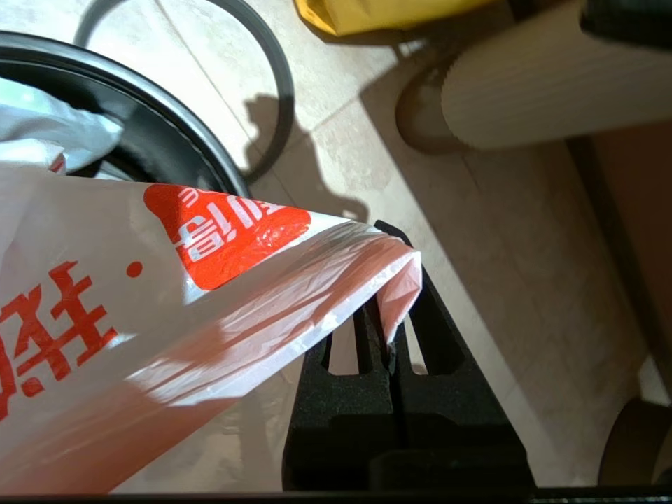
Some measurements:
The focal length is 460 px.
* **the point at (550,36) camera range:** 44 cm
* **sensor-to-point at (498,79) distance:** 51 cm
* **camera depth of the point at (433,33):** 73 cm
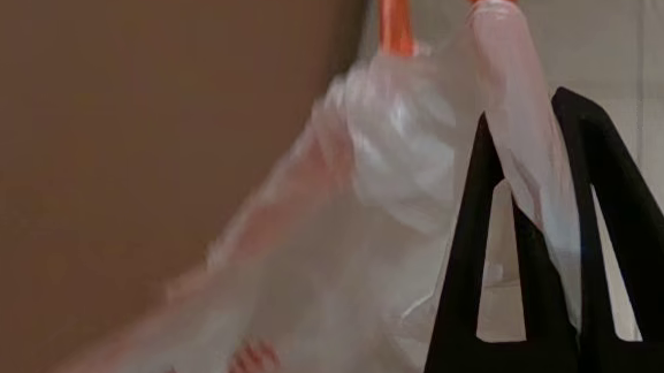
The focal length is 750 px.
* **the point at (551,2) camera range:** 77 cm
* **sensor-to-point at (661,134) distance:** 67 cm
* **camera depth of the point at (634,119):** 68 cm
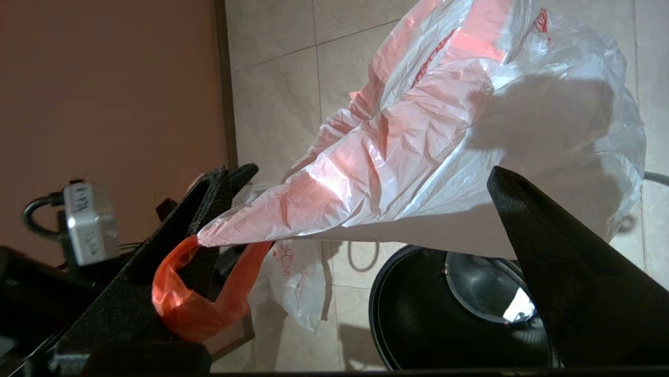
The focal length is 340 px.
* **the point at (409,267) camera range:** 61 cm
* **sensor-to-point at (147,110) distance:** 80 cm
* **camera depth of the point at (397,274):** 57 cm
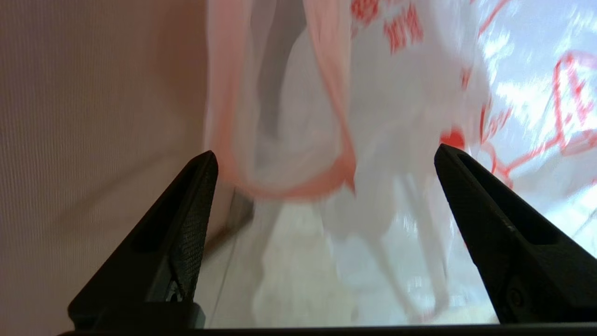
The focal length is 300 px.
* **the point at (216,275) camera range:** 46 cm
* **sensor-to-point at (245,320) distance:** 47 cm
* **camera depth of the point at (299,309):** 42 cm
